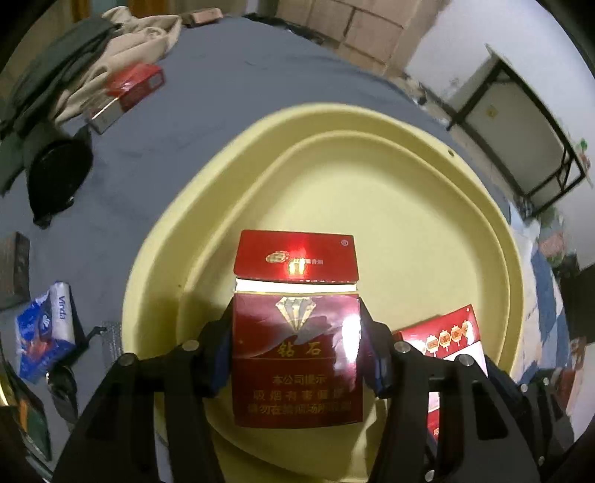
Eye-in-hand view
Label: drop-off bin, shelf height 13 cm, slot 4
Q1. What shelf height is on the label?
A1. The shelf height is 13 cm.

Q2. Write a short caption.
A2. A black gripper holds a red box over a pale yellow tray.

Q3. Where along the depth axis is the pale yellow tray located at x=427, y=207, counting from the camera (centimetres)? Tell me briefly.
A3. Estimated at 14.3 cm.

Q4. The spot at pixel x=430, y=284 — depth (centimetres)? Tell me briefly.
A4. 12.5 cm.

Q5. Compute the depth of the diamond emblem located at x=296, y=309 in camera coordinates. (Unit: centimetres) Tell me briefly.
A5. Around 9.4 cm.

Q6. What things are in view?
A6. Red boxes, yellow trays, a black gripper, cloth, a black cap-like item and a blue packet

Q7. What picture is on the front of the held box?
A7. It shows a shiny diamond above some Chinese text.

